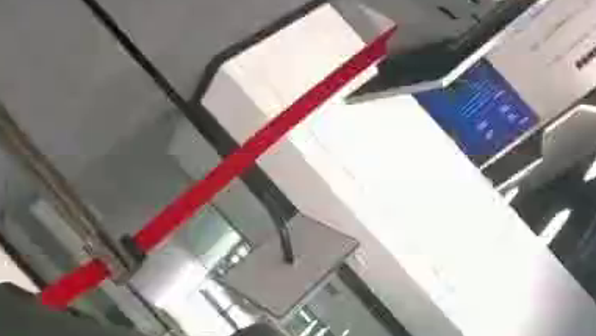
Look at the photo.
The spot at column 405, row 124 has a depth from the camera of 4.20 meters.
The camera's distance to the spot at column 409, row 152 comes out to 4.11 meters.
The estimated depth of the spot at column 465, row 302 from the camera is 3.75 meters.
From where the picture was taken, the spot at column 473, row 52 is about 1.44 meters away.
Between the spot at column 510, row 239 and the spot at column 509, row 236, the distance is 0.02 meters.
